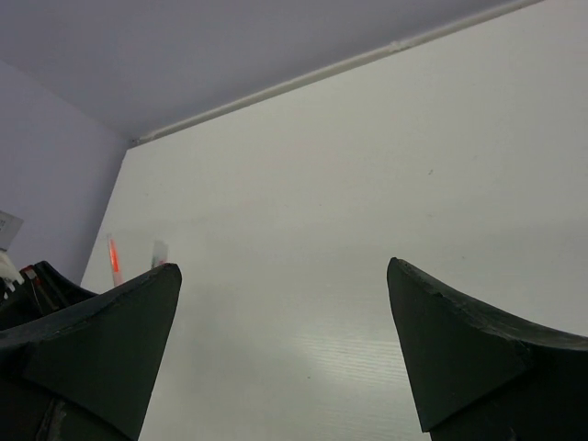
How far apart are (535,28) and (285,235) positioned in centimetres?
35.6

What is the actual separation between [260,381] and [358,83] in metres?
0.396

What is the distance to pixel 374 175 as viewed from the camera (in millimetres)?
419

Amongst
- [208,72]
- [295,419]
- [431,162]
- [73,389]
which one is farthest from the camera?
[208,72]

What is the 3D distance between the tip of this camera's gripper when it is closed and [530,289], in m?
0.245

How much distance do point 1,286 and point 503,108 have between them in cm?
51.1

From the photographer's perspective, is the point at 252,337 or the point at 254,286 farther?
the point at 254,286

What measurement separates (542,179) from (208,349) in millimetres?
405

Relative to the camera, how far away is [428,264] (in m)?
0.345

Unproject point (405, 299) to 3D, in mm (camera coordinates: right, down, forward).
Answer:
(38, 27, 127)

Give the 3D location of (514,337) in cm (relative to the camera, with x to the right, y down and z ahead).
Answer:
(4.3, 2.3, 7.1)

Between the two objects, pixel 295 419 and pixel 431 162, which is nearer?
pixel 295 419

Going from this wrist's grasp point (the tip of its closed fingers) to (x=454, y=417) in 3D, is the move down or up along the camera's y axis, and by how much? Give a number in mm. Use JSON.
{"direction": "down", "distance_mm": 29}

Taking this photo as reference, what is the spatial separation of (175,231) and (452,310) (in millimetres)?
546

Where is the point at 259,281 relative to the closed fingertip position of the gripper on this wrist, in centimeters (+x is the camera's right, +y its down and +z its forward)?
(-4.0, 5.3, 30.0)

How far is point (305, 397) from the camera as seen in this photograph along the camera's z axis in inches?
14.10

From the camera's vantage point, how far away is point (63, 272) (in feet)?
2.261

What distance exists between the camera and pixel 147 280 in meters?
0.120

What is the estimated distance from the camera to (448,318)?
0.299ft

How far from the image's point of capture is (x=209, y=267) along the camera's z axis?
0.507m

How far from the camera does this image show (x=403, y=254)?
0.362 meters

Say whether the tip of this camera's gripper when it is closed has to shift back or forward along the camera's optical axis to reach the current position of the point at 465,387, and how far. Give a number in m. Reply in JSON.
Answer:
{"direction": "back", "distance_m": 0.066}

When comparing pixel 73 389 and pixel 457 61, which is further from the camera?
pixel 457 61

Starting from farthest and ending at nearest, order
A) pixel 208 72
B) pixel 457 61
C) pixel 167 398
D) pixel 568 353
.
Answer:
pixel 208 72
pixel 167 398
pixel 457 61
pixel 568 353

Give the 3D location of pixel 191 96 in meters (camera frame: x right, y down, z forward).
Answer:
(-0.190, -0.230, 0.659)

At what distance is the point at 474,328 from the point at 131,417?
0.322 ft

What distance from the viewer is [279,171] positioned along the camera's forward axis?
1.671 feet
